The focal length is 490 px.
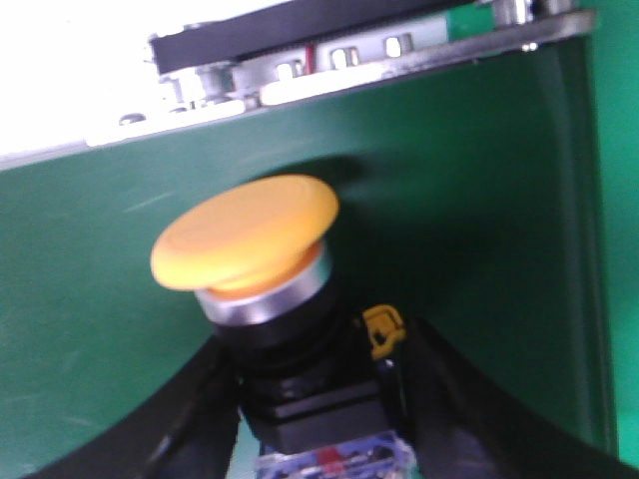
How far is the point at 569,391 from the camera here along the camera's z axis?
0.467 feet

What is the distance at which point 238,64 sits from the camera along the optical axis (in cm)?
13.6

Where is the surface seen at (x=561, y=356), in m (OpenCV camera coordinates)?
(0.069, 0.036, 0.140)

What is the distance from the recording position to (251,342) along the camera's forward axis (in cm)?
9.6

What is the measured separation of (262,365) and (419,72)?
0.260ft

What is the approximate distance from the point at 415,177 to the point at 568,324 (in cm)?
6.0

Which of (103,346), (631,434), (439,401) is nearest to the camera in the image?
(439,401)

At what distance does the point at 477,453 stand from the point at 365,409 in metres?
0.030

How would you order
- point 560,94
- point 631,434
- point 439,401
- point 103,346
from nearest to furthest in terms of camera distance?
1. point 439,401
2. point 560,94
3. point 103,346
4. point 631,434

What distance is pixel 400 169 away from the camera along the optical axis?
12.9cm

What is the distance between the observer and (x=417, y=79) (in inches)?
4.83

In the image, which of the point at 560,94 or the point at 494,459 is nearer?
the point at 494,459

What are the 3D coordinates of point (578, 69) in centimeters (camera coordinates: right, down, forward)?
(6.4, -3.9, 12.2)

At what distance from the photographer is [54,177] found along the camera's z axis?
0.135 meters

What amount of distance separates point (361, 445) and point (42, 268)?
0.102 metres

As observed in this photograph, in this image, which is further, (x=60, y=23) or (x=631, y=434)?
(x=631, y=434)

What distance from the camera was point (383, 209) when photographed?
0.132m

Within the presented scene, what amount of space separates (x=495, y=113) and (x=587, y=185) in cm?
3.2

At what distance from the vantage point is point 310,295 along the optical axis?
0.097 m

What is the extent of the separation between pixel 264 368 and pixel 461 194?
0.226 ft

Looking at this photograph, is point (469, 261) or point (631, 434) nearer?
point (469, 261)

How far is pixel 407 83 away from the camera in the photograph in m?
0.123

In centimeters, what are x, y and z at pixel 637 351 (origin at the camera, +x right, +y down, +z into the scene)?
(13.4, 5.2, 20.7)
